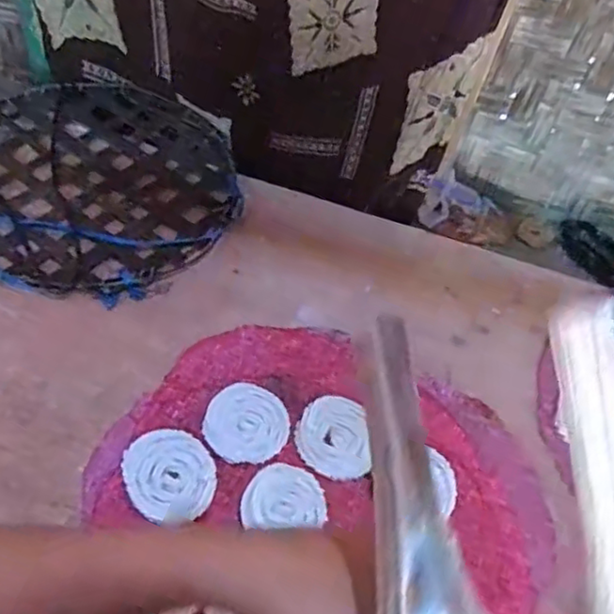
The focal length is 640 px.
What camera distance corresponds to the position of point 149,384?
639 millimetres

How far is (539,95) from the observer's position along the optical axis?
2.788 ft

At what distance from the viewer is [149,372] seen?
64.5 cm

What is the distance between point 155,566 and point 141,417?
0.995 ft

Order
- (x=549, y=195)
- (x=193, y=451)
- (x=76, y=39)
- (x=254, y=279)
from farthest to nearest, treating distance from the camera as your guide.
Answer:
1. (x=549, y=195)
2. (x=76, y=39)
3. (x=254, y=279)
4. (x=193, y=451)

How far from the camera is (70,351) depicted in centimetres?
63.1

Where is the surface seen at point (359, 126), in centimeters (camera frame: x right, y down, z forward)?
(6.3, -21.8, 77.1)

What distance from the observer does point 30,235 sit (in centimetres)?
70.0

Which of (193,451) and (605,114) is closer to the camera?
(193,451)

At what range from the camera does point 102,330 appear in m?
0.649

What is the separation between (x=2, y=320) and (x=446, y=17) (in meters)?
0.540

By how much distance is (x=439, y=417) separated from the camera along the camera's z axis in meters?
0.673

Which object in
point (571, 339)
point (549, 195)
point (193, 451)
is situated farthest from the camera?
point (549, 195)

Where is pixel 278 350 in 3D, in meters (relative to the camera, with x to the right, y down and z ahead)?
(-0.030, 0.044, 0.657)

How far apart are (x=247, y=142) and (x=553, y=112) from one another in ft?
1.332

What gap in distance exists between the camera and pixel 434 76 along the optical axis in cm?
69.0

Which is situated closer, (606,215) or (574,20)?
(574,20)

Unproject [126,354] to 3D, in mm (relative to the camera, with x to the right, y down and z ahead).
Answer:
(-184, 49, 645)

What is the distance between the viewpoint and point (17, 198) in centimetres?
73.8

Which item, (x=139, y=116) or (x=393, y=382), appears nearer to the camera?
(x=393, y=382)

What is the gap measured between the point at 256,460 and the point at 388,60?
447mm

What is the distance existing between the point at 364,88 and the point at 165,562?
0.587 meters

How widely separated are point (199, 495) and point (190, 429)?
0.227 feet
